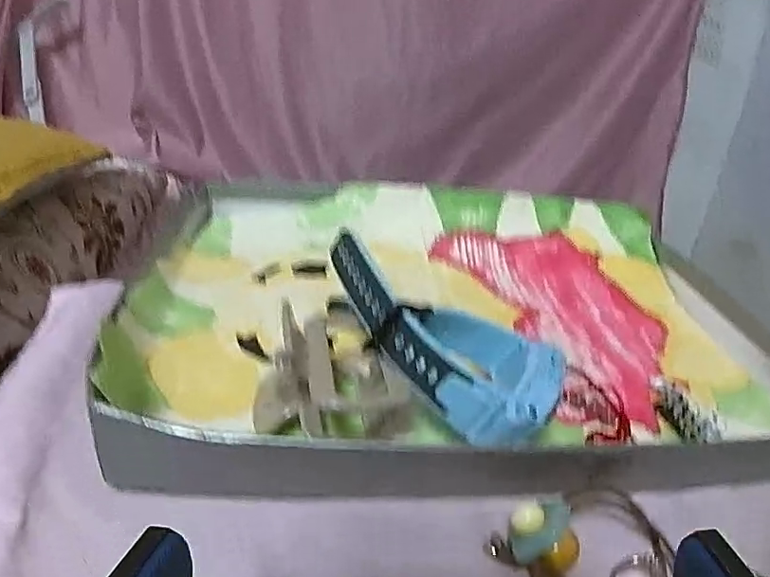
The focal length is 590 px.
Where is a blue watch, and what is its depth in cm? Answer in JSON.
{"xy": [503, 387], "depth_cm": 21.4}
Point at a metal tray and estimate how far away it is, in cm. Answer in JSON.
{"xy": [145, 455], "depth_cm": 17.3}
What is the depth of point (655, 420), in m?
0.277
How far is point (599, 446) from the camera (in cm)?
20.2
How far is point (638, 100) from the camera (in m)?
1.253
